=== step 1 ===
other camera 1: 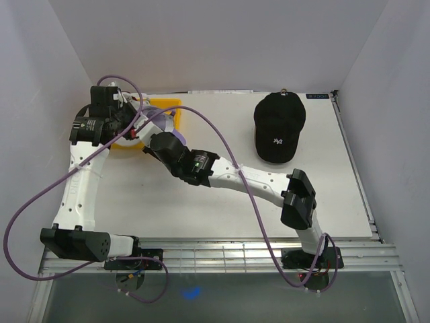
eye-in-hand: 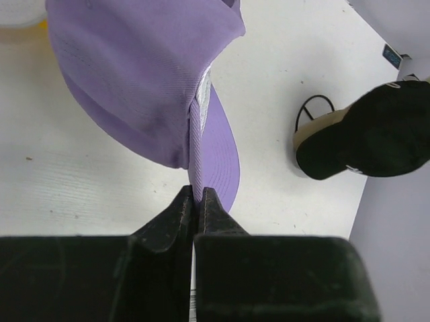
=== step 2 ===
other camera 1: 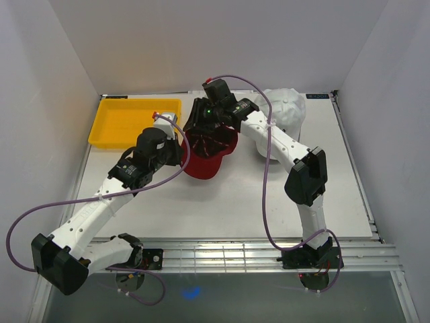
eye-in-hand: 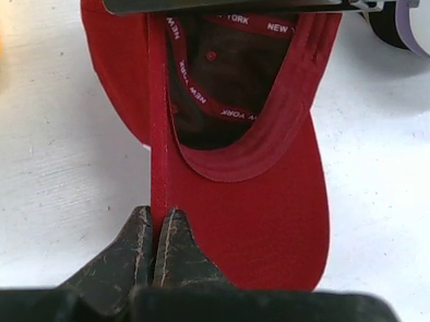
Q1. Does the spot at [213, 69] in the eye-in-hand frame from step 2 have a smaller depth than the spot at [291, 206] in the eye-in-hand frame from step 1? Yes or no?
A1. Yes.

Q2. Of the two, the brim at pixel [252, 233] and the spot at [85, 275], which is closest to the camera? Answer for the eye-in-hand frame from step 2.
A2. spot at [85, 275]

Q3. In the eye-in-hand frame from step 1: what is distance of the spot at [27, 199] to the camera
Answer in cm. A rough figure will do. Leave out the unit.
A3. 36

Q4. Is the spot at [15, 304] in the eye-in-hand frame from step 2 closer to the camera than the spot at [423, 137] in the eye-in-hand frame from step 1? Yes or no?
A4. Yes.

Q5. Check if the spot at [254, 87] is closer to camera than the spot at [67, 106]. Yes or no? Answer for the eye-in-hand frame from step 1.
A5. No.

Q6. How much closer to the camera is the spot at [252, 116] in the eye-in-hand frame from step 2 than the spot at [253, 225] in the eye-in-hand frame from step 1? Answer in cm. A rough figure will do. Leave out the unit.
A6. 29

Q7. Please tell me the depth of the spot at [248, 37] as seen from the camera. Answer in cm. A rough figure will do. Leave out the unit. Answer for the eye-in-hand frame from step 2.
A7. 29

